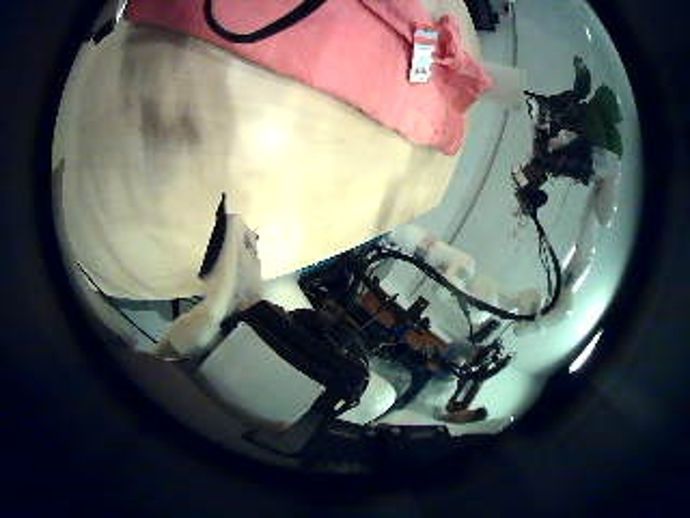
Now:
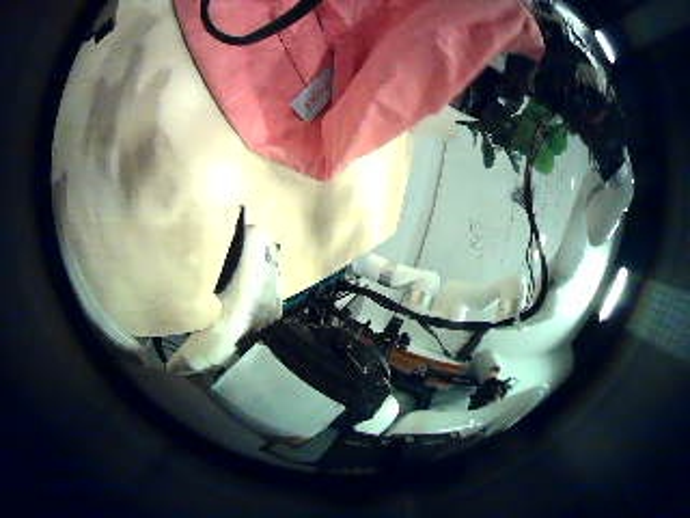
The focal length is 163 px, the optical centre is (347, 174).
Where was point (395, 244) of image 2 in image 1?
[437, 217]
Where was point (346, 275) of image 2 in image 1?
[381, 241]
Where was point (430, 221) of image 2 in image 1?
[477, 200]
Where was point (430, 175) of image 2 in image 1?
[487, 150]
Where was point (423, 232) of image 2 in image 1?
[468, 210]
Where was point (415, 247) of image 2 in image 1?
[456, 224]
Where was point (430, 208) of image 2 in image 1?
[480, 186]
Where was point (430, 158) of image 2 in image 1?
[489, 131]
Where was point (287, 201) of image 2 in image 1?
[328, 164]
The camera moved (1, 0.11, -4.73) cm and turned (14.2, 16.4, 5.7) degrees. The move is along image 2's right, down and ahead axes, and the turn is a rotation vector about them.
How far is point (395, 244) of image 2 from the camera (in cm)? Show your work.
Same point in image 1: (437, 217)
Lens distortion: too large to triangulate
Depth by eye ≈ 126.8 cm
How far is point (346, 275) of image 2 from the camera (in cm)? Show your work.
Same point in image 1: (381, 241)
Lens distortion: too large to triangulate
Depth by eye ≈ 55.0 cm
